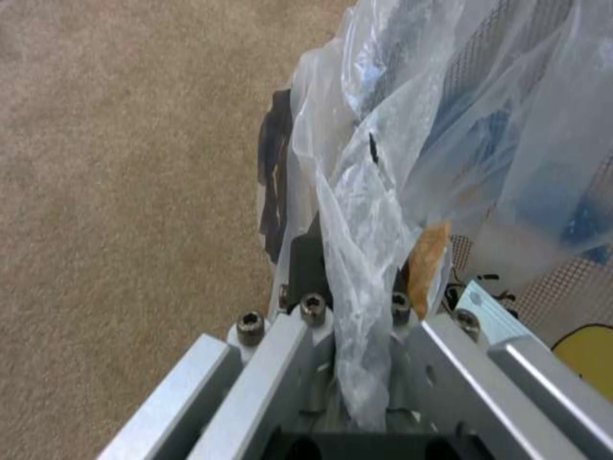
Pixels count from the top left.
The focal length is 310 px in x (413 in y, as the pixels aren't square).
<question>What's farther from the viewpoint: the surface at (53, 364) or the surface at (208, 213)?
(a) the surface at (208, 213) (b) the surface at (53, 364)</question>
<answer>(a)</answer>
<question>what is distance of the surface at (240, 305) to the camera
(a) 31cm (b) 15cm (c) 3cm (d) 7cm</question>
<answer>(a)</answer>
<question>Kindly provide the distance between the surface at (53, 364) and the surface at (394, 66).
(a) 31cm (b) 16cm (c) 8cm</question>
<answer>(a)</answer>
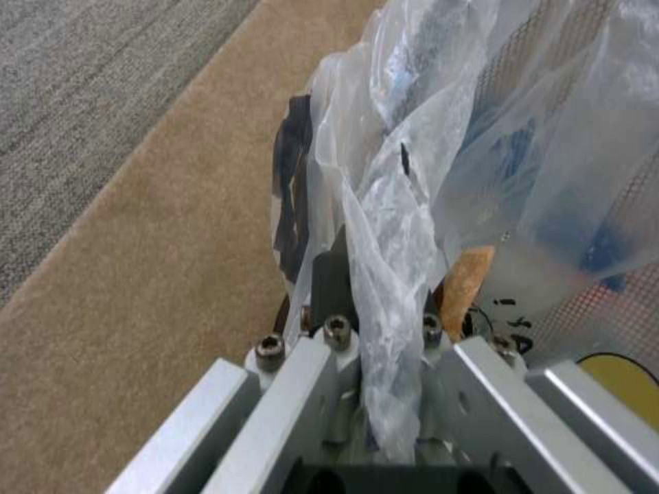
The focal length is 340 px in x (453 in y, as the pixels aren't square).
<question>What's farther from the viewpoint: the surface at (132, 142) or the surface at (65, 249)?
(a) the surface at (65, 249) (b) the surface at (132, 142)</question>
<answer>(b)</answer>
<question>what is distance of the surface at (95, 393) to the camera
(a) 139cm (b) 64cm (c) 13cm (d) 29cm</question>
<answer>(d)</answer>
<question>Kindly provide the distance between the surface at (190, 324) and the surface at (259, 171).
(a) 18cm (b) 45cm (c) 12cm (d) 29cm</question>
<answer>(a)</answer>
